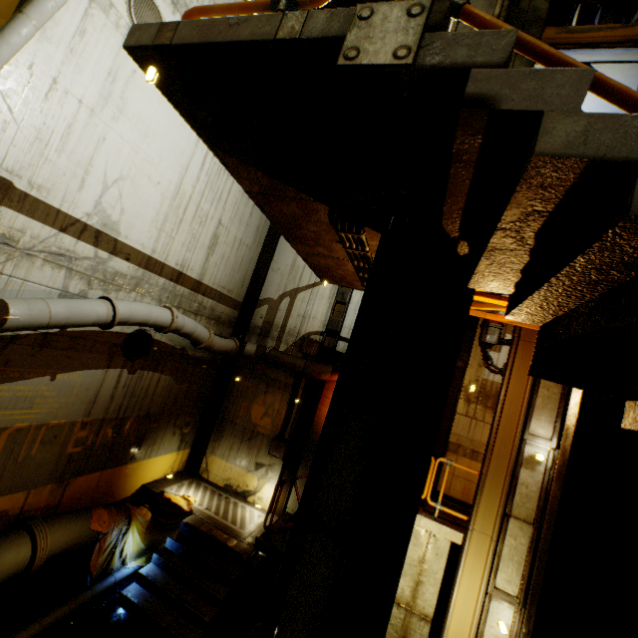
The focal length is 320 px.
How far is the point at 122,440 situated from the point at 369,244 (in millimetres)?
8120

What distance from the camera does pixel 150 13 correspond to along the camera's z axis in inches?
249

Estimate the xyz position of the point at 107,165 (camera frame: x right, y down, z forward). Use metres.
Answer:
(-4.21, -3.04, 6.34)

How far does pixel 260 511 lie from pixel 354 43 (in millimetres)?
11374

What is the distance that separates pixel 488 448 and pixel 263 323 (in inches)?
314

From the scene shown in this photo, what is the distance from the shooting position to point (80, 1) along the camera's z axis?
209 inches

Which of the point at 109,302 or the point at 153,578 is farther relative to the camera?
the point at 153,578

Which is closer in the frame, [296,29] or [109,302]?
[296,29]

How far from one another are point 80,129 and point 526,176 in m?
7.31

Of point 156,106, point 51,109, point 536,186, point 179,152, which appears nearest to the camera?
point 536,186

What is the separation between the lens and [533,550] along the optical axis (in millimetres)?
6137

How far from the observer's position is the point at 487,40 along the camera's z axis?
5.49ft

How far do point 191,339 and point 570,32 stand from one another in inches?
361

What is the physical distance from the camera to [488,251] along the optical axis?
2.48 meters

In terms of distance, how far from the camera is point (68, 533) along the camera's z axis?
20.6ft

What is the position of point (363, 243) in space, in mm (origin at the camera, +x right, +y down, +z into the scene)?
(669, -1135, 4812)

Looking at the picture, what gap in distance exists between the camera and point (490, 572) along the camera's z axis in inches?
245

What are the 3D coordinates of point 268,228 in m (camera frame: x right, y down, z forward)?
(-1.94, -3.47, 12.27)

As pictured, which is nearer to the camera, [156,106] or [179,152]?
[156,106]

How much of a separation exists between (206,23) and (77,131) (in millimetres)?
5010

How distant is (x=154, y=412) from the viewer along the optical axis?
30.1ft

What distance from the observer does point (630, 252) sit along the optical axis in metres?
1.56

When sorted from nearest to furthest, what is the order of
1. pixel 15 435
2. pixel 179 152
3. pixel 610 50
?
1. pixel 610 50
2. pixel 15 435
3. pixel 179 152
